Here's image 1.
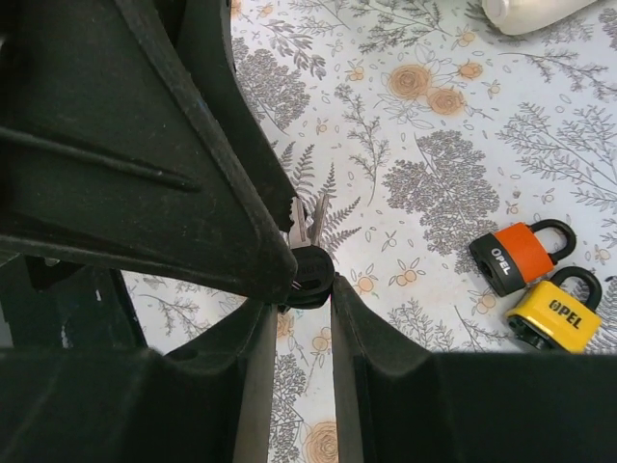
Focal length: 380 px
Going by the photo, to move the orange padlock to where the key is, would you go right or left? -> Left
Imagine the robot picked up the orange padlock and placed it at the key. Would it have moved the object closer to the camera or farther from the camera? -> Closer
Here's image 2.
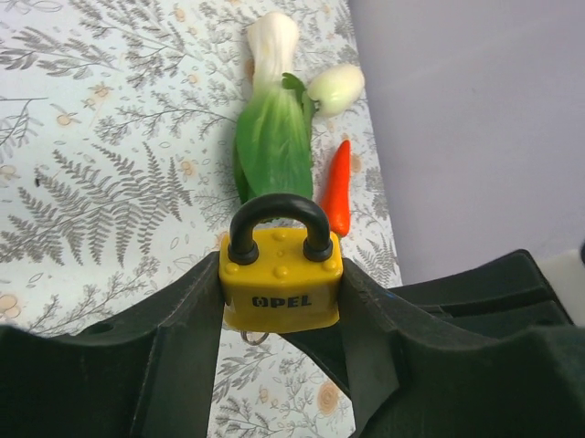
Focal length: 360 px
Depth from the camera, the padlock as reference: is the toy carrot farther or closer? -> Farther
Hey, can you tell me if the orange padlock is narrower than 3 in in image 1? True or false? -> True
